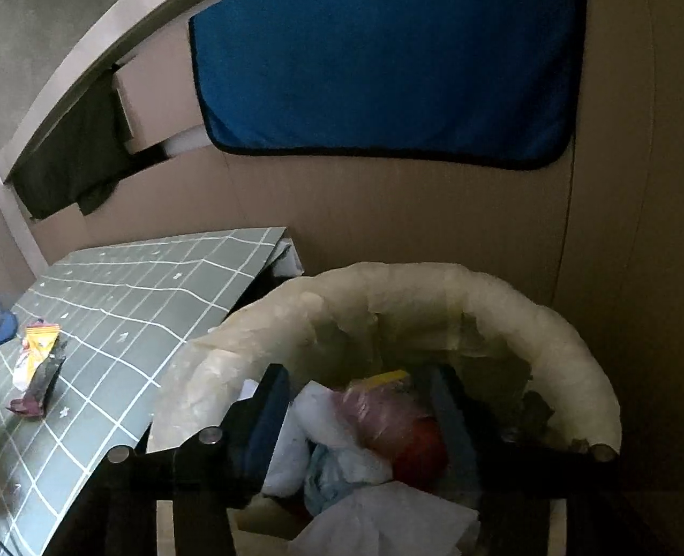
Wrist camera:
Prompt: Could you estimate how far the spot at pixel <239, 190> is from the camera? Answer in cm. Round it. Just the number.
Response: 37

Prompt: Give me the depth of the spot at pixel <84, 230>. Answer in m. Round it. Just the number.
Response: 0.54

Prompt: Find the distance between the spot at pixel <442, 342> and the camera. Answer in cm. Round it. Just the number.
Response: 21

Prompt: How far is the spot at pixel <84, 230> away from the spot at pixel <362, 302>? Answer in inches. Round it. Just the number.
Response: 26

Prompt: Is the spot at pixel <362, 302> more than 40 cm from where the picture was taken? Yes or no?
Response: no

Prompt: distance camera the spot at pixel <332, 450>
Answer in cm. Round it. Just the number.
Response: 15

